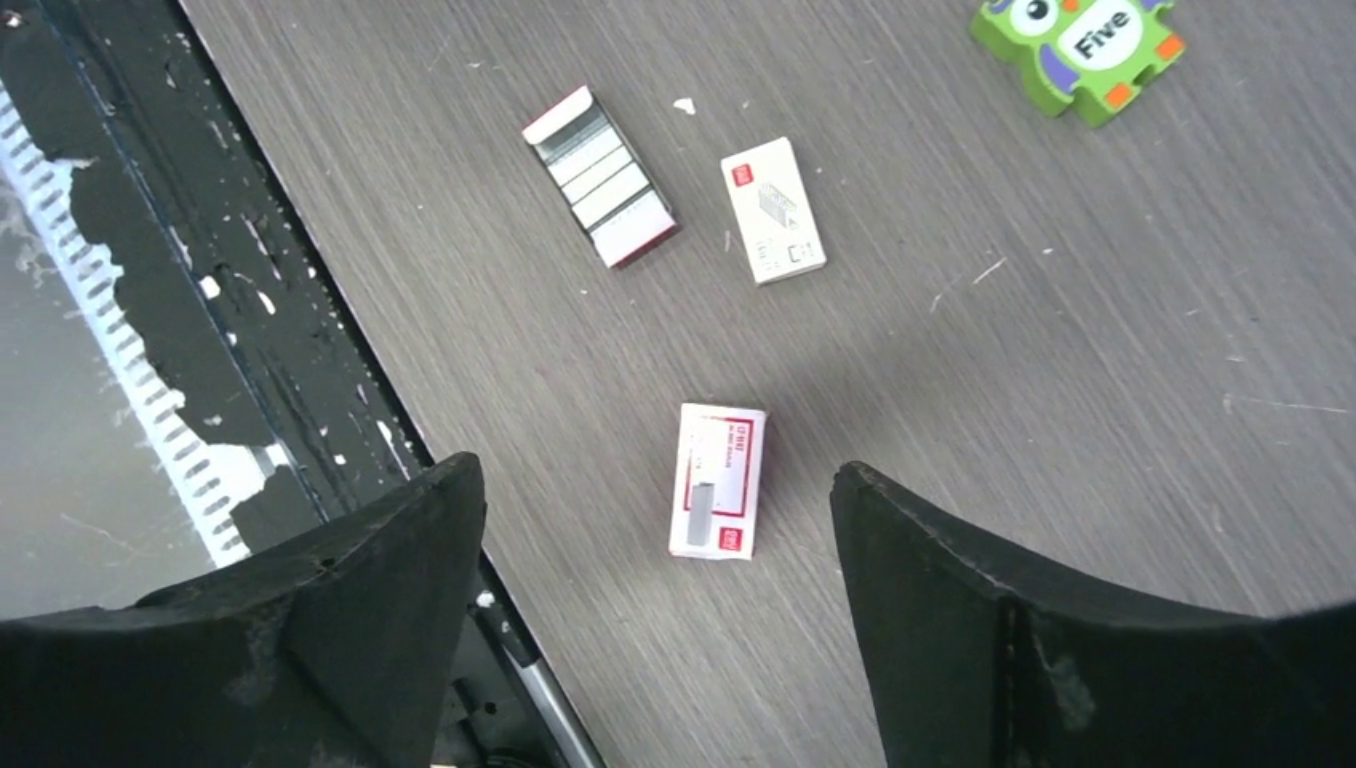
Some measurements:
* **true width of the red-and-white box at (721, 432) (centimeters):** 3.7
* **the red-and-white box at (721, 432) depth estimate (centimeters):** 30.0
